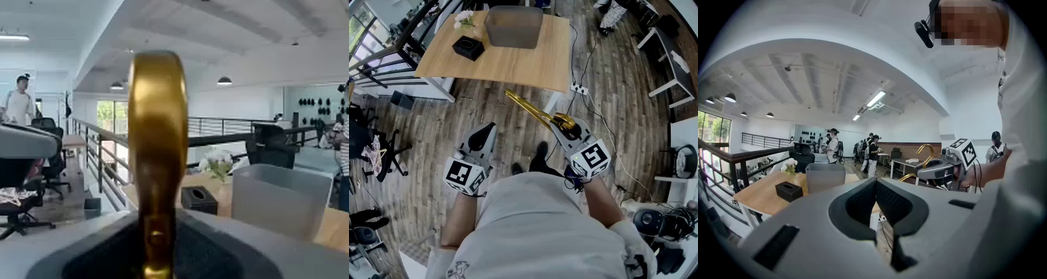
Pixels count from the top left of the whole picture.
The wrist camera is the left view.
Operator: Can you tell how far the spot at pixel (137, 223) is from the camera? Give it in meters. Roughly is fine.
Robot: Maybe 0.10 meters.
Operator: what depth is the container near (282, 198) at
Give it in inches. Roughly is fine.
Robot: Maybe 25 inches.
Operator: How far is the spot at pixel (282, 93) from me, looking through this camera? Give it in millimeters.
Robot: The spot at pixel (282, 93) sits about 6445 millimeters away.
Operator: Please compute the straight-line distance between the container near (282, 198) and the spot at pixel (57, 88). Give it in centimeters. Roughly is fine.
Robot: Straight line: 567 centimeters.
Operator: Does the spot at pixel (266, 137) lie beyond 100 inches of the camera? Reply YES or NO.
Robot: NO
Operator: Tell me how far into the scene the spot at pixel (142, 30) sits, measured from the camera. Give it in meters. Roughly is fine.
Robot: Somewhere near 4.70 meters.
